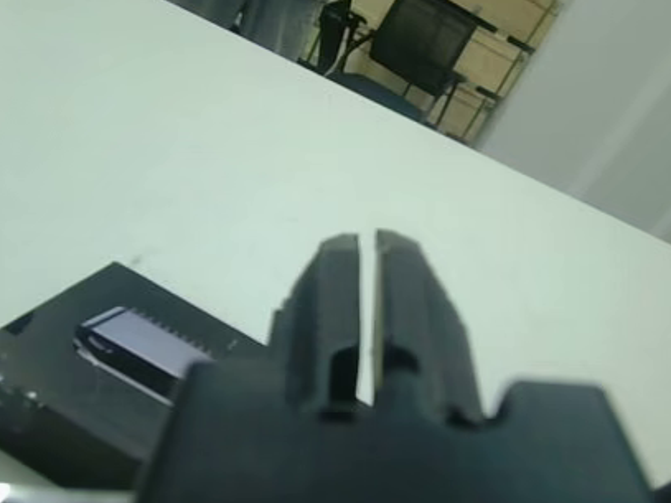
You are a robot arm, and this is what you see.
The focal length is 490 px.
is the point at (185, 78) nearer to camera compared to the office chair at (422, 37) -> Yes.
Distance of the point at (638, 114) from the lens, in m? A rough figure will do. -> 1.94 meters.
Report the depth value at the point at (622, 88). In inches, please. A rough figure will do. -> 75 inches.
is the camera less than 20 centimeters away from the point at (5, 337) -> Yes.
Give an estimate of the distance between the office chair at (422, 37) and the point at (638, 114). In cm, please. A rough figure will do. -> 94 centimeters.
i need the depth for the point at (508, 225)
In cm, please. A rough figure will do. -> 43 centimeters.
